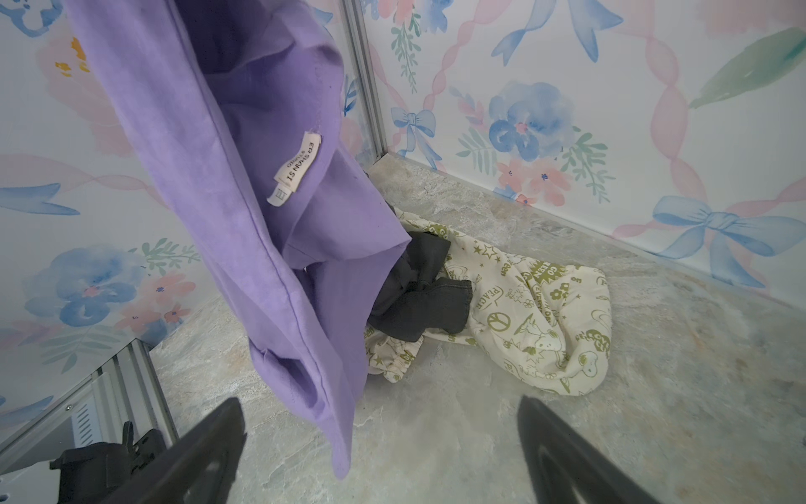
<question>To push the cloth at (538, 321) off the nearer of the photo's left and right edges, which side of it do I poke, left or right?</question>
<answer>left</answer>
<question>If the cloth at (538, 321) swapped spots with whatever lies at the centre of the frame, would the cloth at (538, 321) head right or left?</question>
<answer>left</answer>
